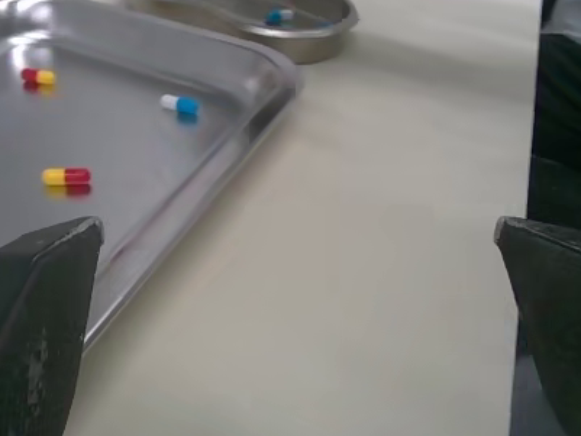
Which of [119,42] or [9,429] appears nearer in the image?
[9,429]

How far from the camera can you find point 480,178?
0.945 feet

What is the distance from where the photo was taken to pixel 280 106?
270mm

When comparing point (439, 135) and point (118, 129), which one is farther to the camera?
point (439, 135)

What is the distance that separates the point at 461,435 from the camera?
7.01 inches

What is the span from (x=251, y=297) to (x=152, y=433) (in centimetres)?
6.0

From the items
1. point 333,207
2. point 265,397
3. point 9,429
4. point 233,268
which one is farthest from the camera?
point 333,207

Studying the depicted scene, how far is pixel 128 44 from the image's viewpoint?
0.328m

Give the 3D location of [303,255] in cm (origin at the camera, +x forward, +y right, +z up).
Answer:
(22.8, 0.5, -1.5)

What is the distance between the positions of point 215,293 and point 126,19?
0.199m

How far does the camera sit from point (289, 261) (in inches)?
8.83

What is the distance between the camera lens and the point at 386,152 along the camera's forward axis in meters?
0.294

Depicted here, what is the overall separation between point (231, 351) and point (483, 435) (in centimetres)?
8.1

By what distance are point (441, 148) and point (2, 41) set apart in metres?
0.264

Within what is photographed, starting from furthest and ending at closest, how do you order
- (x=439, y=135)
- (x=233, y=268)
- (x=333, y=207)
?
1. (x=439, y=135)
2. (x=333, y=207)
3. (x=233, y=268)

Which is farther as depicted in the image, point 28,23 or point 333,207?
point 28,23

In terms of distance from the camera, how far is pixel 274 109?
10.50 inches

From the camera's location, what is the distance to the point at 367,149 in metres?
0.294

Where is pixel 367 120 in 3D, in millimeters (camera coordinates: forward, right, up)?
(316, 42, 54)

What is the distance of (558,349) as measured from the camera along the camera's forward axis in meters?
0.087

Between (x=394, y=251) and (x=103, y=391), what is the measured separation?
0.125m

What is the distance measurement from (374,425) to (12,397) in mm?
132

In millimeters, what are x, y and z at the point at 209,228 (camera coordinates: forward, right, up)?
(233, -33, -4)
